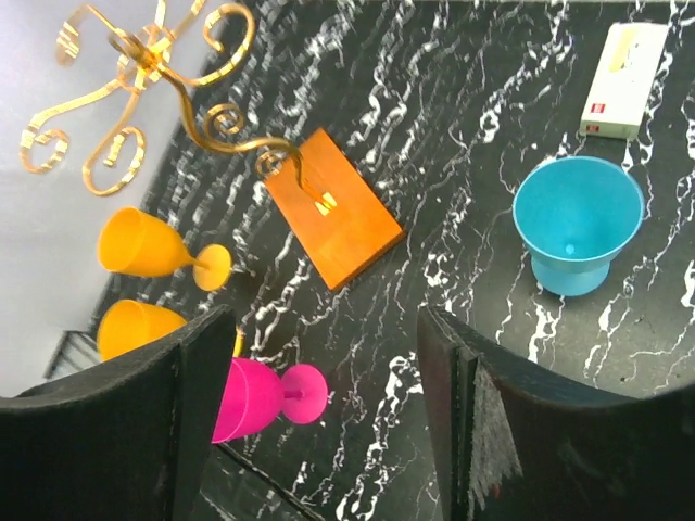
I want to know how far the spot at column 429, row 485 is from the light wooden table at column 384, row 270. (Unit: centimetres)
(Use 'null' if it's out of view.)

null

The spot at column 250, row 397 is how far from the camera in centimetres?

39.6 cm

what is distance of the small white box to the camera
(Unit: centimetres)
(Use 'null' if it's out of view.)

43.6 cm

